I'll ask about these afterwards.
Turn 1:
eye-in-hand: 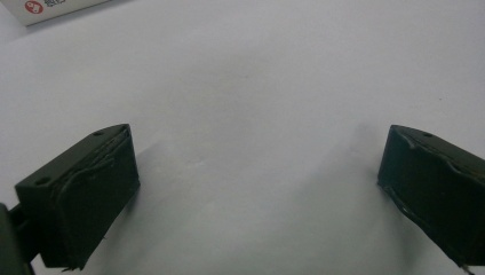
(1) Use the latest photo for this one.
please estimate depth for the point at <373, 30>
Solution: Close to 0.127 m.
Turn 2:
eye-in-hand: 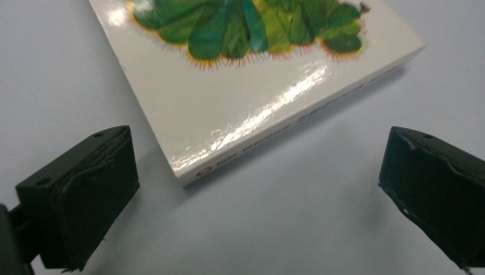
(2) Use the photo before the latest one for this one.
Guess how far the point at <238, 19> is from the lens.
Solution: Close to 0.128 m.
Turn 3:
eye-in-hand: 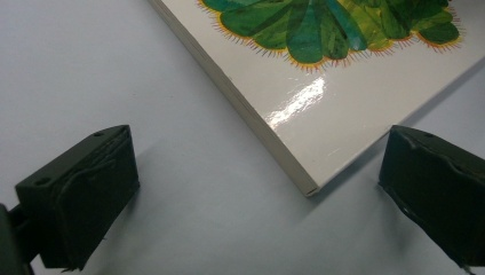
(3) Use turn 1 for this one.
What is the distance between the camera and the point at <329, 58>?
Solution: The depth is 0.119 m.
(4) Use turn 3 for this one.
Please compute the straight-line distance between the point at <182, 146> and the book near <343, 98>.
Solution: Somewhere around 0.066 m.
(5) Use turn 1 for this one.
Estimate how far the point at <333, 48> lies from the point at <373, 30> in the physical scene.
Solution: I'd say 0.026 m.
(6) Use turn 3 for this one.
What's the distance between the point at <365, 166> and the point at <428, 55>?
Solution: Somewhere around 0.055 m.
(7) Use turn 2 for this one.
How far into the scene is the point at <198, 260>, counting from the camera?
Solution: Roughly 0.091 m from the viewpoint.
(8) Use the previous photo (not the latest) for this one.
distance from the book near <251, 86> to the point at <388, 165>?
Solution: Straight line: 0.057 m.
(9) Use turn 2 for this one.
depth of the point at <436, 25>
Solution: Approximately 0.145 m.
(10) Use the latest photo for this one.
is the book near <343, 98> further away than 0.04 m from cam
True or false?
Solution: True.
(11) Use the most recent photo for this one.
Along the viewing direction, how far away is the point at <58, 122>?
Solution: That's 0.104 m.
